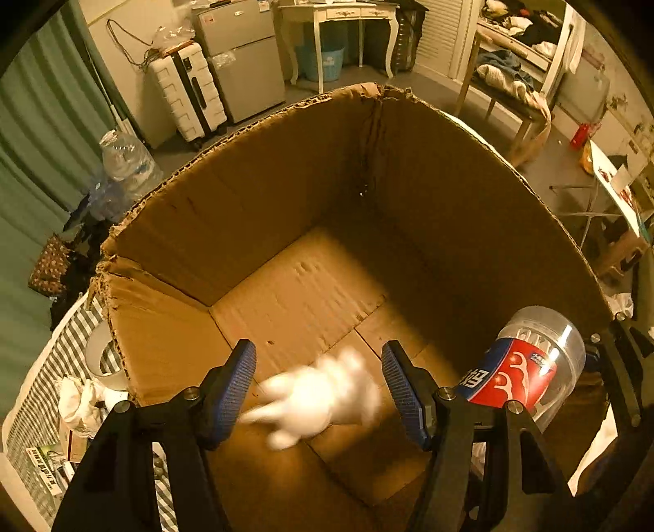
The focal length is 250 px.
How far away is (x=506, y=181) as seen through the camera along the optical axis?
0.112 metres

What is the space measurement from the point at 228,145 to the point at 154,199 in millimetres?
50

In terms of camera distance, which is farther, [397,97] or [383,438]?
[383,438]

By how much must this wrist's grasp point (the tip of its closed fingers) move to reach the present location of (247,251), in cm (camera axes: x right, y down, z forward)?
(-6.0, -5.6, 7.4)

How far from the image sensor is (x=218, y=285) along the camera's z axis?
0.209 m

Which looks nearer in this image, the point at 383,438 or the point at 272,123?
the point at 272,123

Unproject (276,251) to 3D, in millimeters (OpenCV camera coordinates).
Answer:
(-41, -25, 237)

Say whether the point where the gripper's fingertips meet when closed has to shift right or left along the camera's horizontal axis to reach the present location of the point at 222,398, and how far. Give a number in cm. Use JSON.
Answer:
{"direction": "left", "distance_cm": 3.2}

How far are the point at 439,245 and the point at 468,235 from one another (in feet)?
0.114

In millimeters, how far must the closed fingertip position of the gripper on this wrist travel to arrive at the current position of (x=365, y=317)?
98

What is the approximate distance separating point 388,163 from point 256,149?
115mm

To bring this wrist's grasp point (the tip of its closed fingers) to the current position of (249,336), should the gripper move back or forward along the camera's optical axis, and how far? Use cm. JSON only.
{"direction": "forward", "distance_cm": 8.9}

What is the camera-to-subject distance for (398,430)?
0.182 meters

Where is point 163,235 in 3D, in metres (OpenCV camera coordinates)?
(-0.093, -0.025, 0.128)

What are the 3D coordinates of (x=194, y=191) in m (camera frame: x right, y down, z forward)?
(-0.070, -0.049, 0.123)

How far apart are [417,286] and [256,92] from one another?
1332 mm

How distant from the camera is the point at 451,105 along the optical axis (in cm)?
126.1

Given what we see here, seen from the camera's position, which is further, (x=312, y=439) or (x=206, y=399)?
(x=312, y=439)

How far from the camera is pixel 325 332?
218 mm

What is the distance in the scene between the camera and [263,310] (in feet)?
0.746

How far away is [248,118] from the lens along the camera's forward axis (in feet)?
3.845

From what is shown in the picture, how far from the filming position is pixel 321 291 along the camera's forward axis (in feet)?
0.756

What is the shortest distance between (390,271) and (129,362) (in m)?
0.218

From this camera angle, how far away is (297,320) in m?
0.223

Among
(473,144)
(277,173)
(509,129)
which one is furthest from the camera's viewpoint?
(509,129)

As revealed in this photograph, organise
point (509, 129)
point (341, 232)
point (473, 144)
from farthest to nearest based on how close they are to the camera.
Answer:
point (509, 129)
point (341, 232)
point (473, 144)

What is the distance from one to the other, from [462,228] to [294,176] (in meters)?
0.134
